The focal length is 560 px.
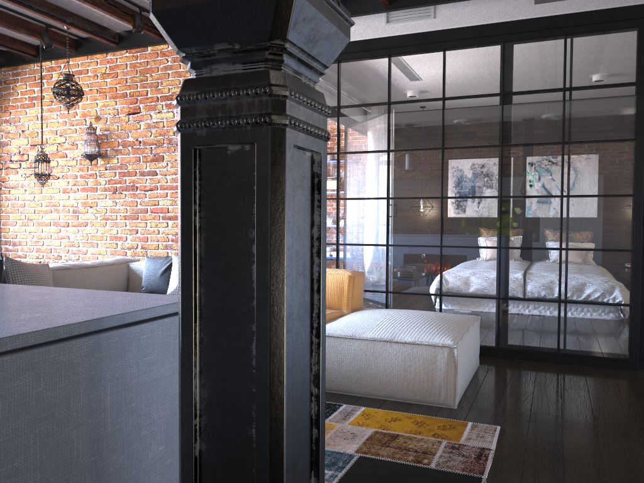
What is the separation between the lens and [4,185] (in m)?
5.81

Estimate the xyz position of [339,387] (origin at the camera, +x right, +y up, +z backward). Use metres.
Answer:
(0.10, -0.82, -3.22)

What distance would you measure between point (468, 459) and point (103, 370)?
6.19 ft

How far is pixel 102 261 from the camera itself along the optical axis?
464 centimetres

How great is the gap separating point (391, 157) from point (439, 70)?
747 mm

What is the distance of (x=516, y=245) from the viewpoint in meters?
4.07

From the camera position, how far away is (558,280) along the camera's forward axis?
13.0 feet

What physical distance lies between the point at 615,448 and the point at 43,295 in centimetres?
244

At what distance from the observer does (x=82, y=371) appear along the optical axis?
31.2 inches

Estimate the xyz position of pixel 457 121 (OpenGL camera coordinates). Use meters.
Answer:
(1.02, 0.93, -4.21)

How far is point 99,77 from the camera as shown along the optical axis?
5281 millimetres

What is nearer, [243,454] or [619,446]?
[243,454]

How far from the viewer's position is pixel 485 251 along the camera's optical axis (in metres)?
4.16

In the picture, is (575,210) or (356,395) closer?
(356,395)

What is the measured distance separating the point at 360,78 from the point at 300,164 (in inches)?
158

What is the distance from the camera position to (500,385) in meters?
3.42

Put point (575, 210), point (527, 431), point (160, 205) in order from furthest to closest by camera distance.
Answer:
point (160, 205) → point (575, 210) → point (527, 431)

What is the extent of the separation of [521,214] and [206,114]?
374cm

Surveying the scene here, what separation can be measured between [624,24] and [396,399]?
292 cm

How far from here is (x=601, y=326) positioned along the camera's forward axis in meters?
3.87

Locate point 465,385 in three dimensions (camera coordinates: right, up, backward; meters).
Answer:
(0.84, -0.82, -3.26)

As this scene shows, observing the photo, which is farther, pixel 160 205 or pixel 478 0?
pixel 160 205

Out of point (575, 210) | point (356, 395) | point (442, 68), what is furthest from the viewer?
point (442, 68)
